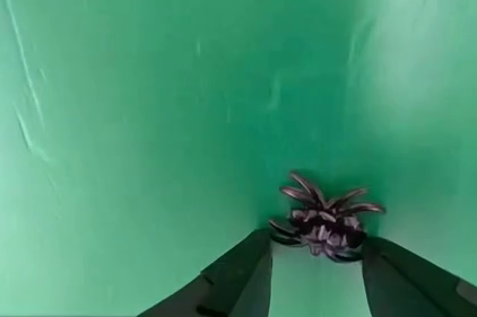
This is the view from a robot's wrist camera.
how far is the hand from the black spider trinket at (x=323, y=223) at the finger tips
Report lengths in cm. roughly 1.2 cm
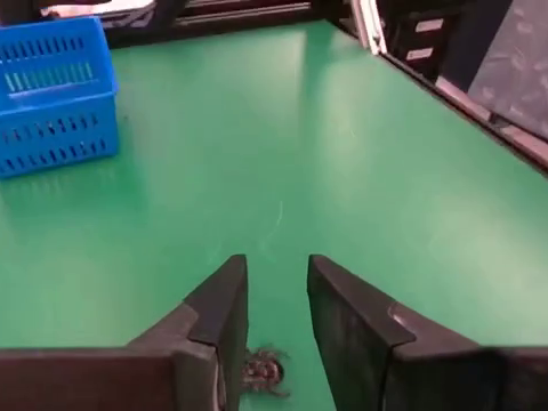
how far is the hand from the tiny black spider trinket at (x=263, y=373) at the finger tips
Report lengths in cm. roughly 8.9 cm
